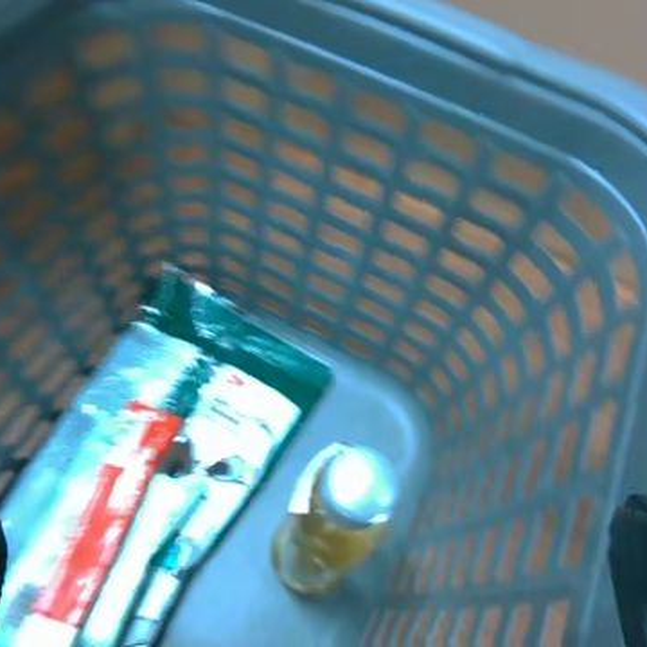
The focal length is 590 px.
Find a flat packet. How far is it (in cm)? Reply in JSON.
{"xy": [155, 477], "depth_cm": 34.0}
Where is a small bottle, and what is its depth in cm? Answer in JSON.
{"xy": [329, 513], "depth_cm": 23.6}
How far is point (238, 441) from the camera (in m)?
0.383
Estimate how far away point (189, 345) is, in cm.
40.6
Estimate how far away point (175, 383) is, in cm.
39.2
